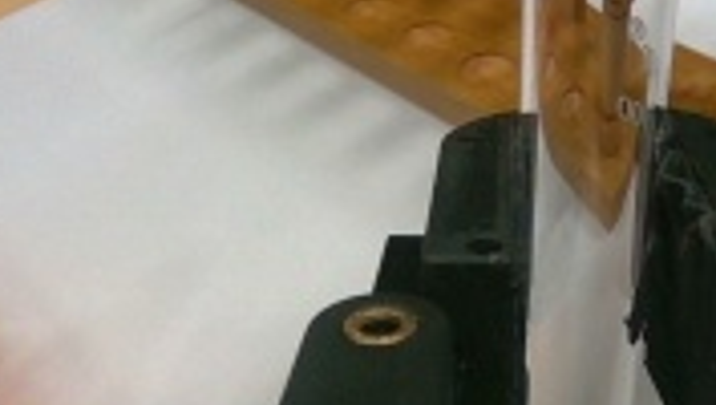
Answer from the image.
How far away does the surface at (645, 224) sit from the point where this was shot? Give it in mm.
That's 85 mm.
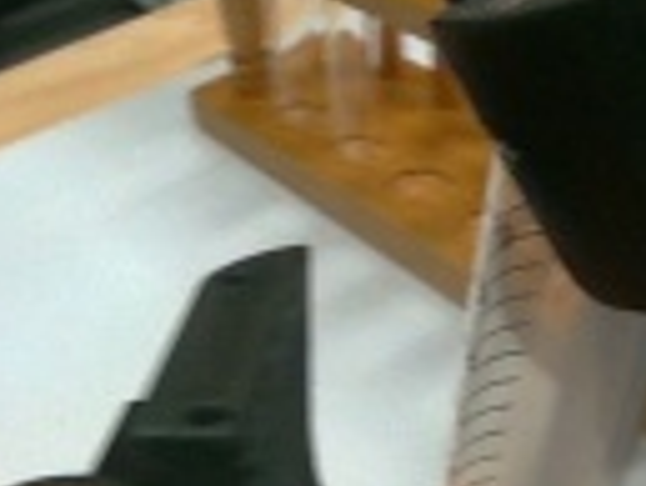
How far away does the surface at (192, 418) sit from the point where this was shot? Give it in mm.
That's 77 mm.
